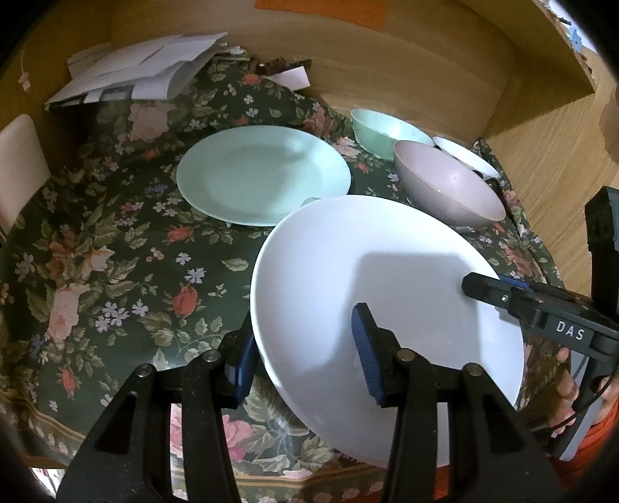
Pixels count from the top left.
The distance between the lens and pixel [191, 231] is eighteen centimetres.
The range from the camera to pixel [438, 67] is twenty-nine centimetres.
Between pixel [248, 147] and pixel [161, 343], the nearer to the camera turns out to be pixel [161, 343].
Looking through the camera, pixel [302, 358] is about ten centimetres away.
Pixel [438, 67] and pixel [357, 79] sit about seventeen centimetres from each other.
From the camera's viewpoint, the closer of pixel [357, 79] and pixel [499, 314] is pixel [499, 314].
